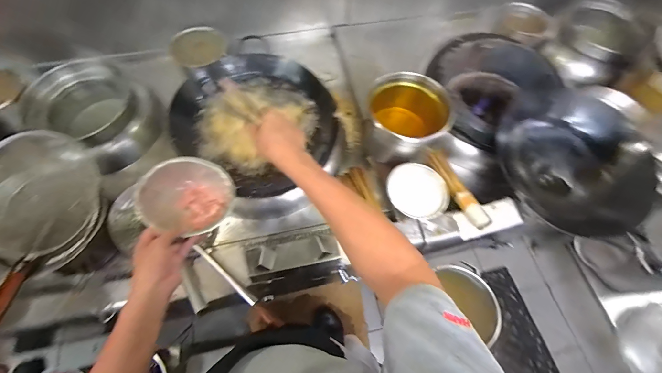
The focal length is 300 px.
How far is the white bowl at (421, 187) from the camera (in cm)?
87.4
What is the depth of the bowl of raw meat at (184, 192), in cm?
60.8
